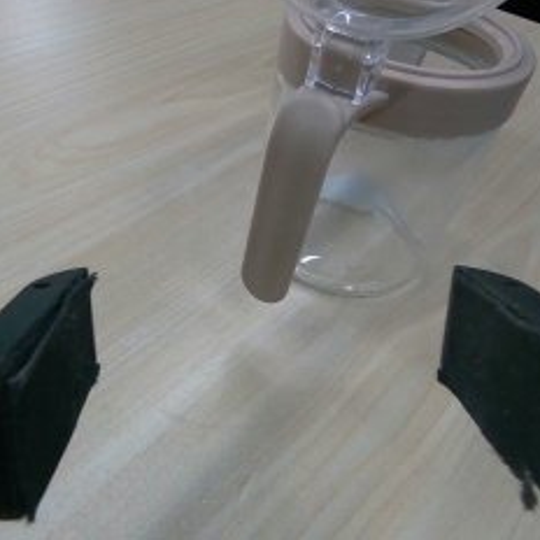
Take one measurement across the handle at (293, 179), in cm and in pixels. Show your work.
Actual size ~ 6.5 cm
Endpoints: (242, 277), (338, 95)
Apparent size = sqrt((338 - 242)**2 + (277 - 95)**2) = 206 px
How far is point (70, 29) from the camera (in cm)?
35.4
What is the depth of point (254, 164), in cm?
26.4
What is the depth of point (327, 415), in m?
0.17
